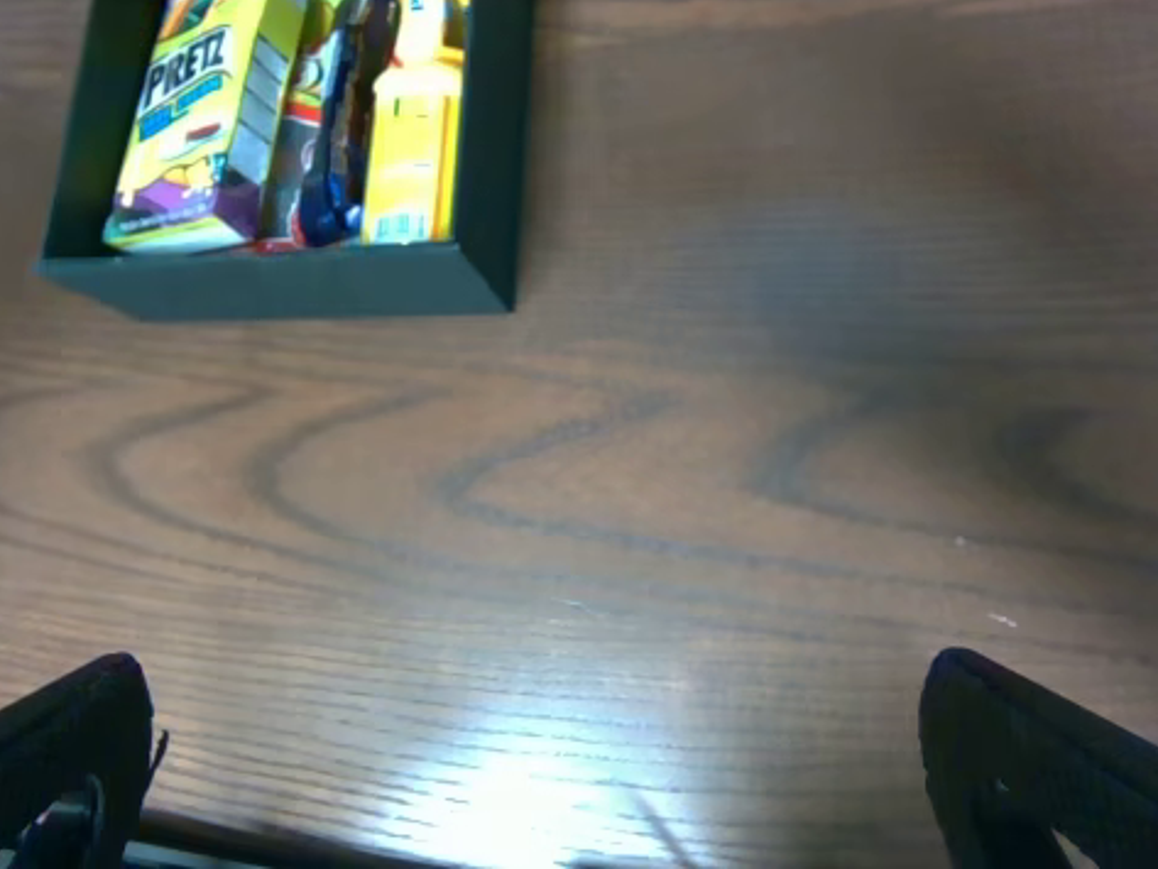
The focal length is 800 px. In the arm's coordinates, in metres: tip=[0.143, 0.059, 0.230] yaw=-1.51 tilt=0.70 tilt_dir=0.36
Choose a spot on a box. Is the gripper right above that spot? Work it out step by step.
Box: at (441, 277)
Where the gripper would land: (669, 644)
Error right in the image ≈ -0.086 m
Error up in the image ≈ 0.152 m
Image right, in the arm's axes = (cos(yaw), sin(yaw)) = (cos(-1.51), sin(-1.51)) = (0.061, -0.998)
Image up, in the arm's axes = (-sin(yaw), cos(yaw)) = (0.998, 0.061)
Move = error right · image right + error up · image up = -0.086 · (0.061, -0.998) + 0.152 · (0.998, 0.061) = (0.146, 0.095) m
Goal = tip + move = (0.143, 0.059) + (0.146, 0.095) = (0.289, 0.154) m
Length of the move = √(0.146² + 0.095²) = 0.174 m
Lined up (within 0.02 m)? 0.174 ≥ 0.02, so no
